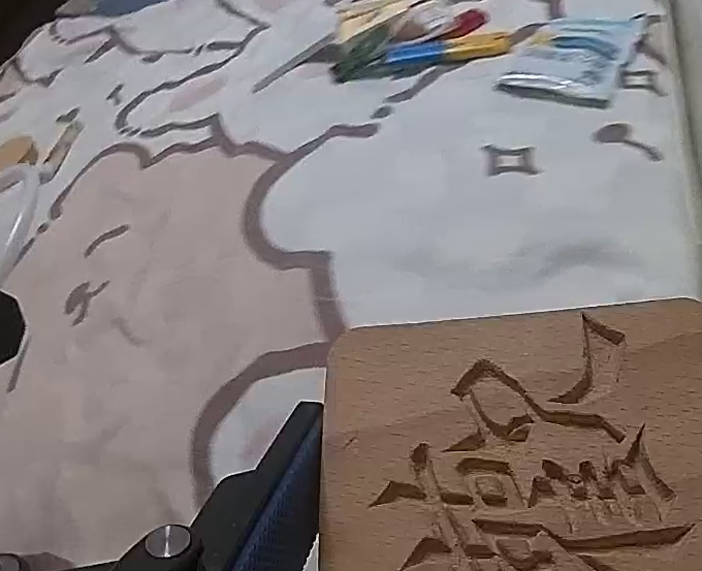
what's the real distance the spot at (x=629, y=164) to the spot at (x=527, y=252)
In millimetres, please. 70 millimeters
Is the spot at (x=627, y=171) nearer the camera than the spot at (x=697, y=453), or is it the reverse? the spot at (x=697, y=453)
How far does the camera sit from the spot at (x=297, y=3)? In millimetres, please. 568 millimeters
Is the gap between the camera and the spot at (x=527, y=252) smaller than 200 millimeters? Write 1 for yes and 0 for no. 0
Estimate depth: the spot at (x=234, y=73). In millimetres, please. 511 millimeters
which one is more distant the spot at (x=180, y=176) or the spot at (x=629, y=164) the spot at (x=180, y=176)
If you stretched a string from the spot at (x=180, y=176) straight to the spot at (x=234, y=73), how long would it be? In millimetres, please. 137 millimeters
